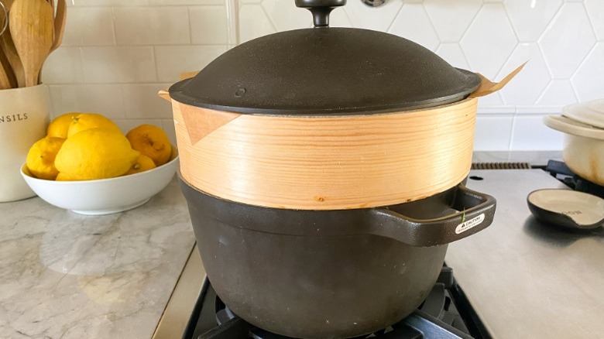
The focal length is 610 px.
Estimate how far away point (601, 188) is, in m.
0.81
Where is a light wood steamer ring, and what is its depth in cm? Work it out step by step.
Location: (325, 155)
Opposite edges: (181, 158), (471, 151)
Size in the image = √((471 - 181)² + (158 - 151)²) = 290 px
Actual size ≈ 23.0 cm
Distance = focal length × actual size / size in the image = 610 × 23.0 / 290 = 48.4 cm
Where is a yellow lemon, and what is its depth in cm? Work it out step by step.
Location: (95, 155)
Opposite edges: (55, 159), (138, 152)
Size in the image = √((138 - 55)² + (159 - 152)²) = 83 px
Actual size ≈ 10.2 cm
Distance = focal length × actual size / size in the image = 610 × 10.2 / 83 = 75.0 cm
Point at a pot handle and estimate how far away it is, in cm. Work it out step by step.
Location: (438, 227)
Opposite edges: (372, 233), (494, 210)
Size in the image = √((494 - 372)² + (233 - 210)²) = 124 px
Actual size ≈ 10.0 cm
Distance = focal length × actual size / size in the image = 610 × 10.0 / 124 = 49.2 cm
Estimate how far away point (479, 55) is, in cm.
90.0
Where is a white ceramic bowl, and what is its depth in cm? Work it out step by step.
Location: (104, 190)
Opposite edges: (39, 196), (173, 176)
Size in the image = √((173 - 39)² + (196 - 176)²) = 135 px
Actual size ≈ 16.9 cm
Distance = focal length × actual size / size in the image = 610 × 16.9 / 135 = 76.4 cm
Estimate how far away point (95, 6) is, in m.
0.87
